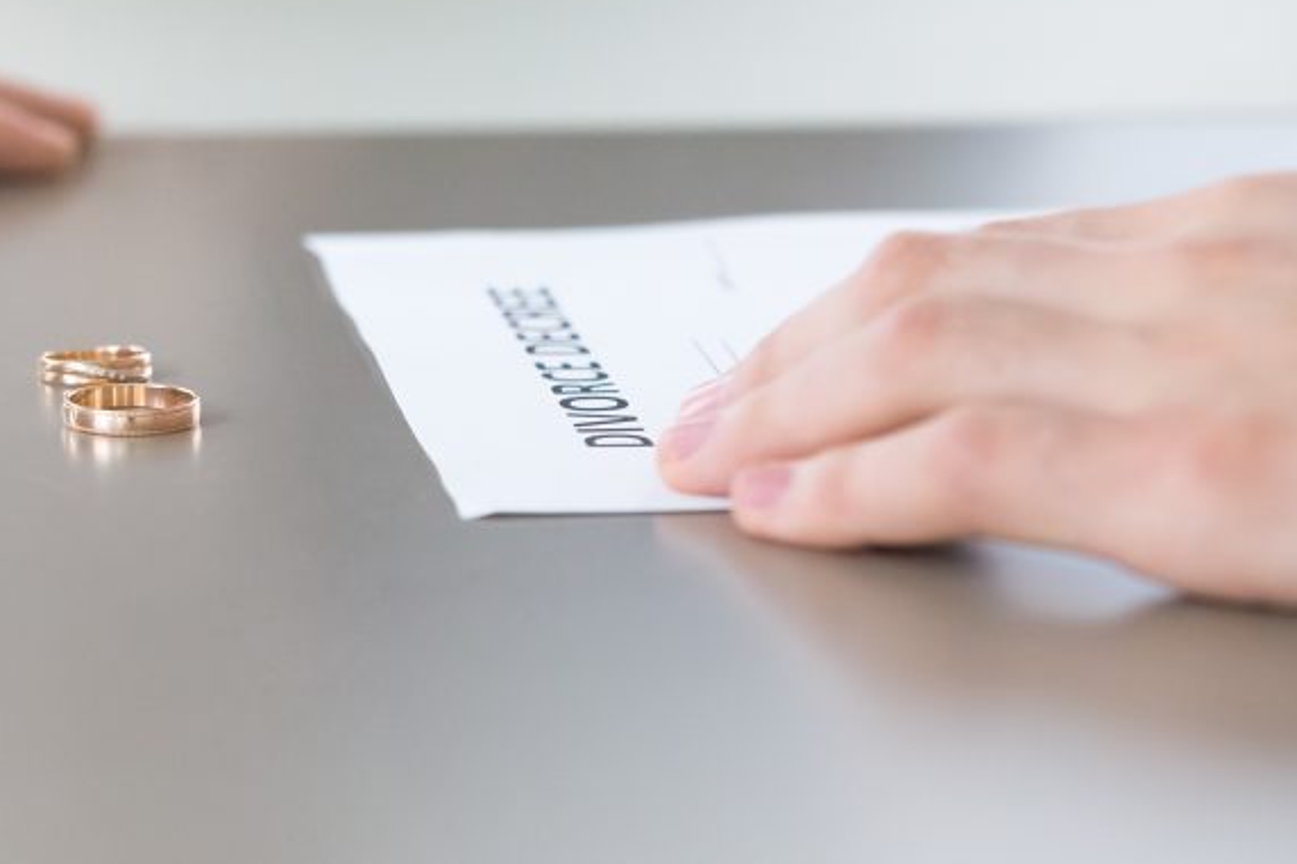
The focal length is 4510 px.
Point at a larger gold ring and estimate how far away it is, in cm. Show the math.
Location: (132, 409)
Endpoints: (64, 409), (200, 409)
Span in the image = 200 - 64 = 136 px
Physical span ≈ 2.1 cm
Distance from the camera = focal length × physical span / span in the image = 4510 × 2.1 / 136 = 69.6 cm
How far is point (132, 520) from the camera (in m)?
0.663
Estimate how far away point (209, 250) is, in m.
0.804
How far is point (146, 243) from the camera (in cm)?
81.1
